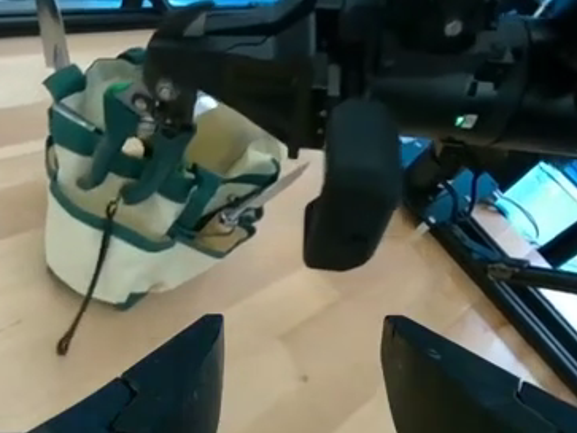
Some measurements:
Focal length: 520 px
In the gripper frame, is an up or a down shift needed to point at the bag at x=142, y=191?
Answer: down
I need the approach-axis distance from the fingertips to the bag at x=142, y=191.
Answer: 21.5 cm
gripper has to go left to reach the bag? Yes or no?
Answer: yes
